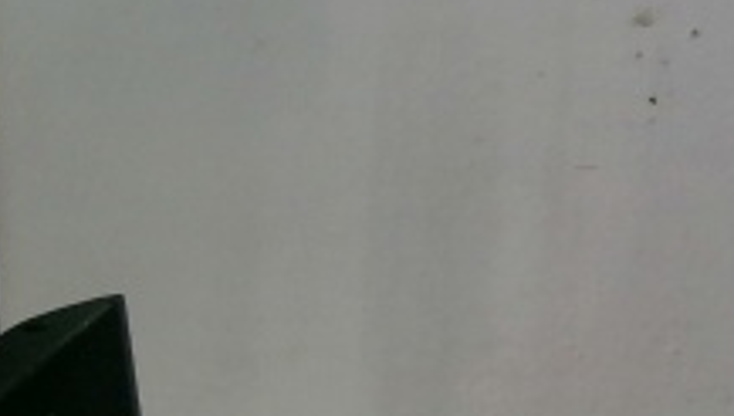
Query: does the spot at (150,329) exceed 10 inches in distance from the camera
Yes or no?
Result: no
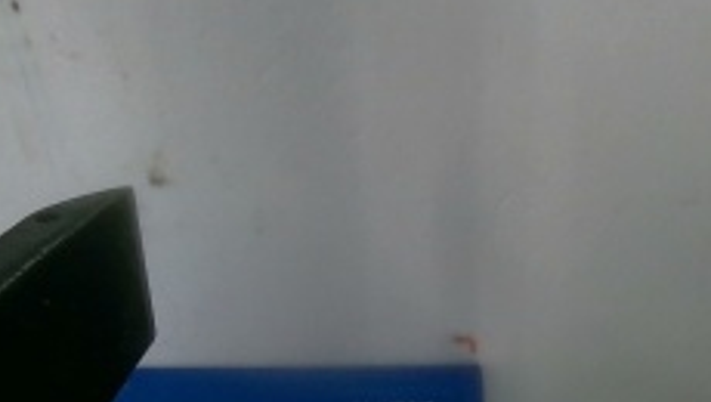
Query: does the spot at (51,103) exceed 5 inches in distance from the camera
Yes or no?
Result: yes
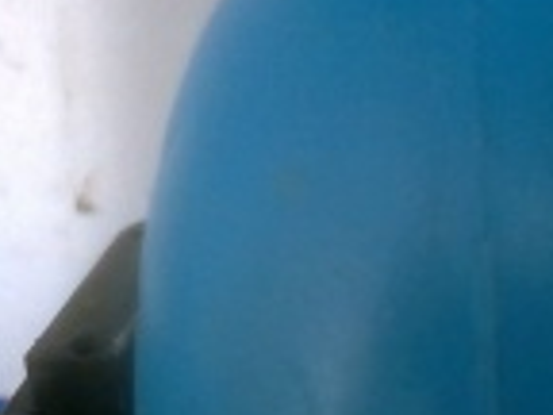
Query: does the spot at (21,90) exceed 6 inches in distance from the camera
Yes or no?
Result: yes
